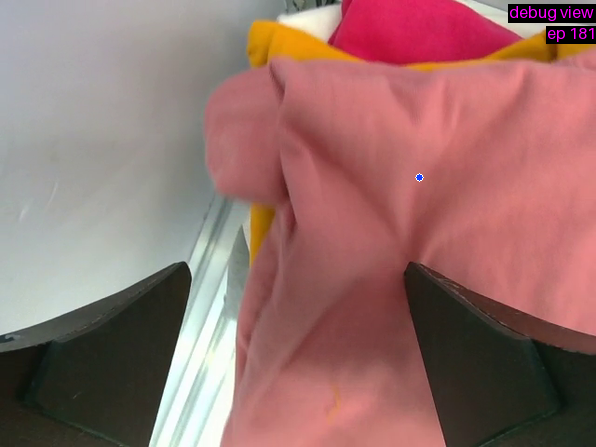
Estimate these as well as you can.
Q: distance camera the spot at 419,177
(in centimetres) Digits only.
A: 13
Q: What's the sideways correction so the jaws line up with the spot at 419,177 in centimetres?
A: right: 5
